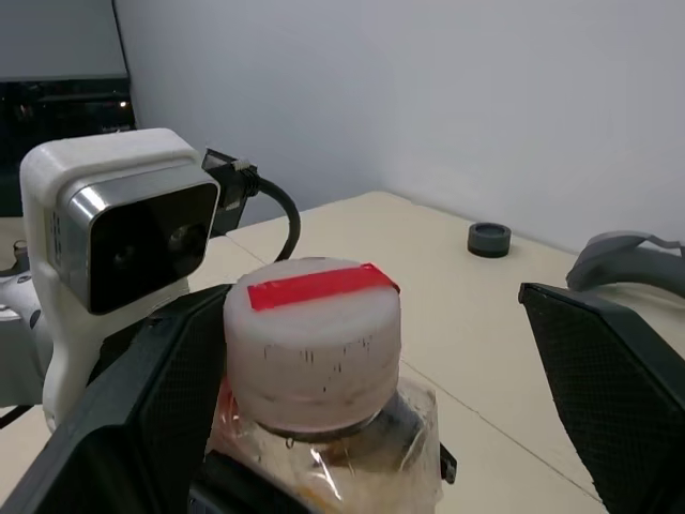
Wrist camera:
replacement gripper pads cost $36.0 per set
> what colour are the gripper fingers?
The gripper fingers are black.
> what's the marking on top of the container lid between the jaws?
a strip of tape
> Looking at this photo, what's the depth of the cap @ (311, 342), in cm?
8.7 centimeters
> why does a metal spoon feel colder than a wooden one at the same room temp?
Metal conducts heat away from your hand faster than wood does.
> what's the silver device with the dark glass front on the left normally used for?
It's a camera, used for capturing images of the scene.
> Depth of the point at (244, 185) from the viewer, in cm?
16.4 centimeters
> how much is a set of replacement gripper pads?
$36.0
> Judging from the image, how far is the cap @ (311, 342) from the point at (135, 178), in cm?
6.9 centimeters
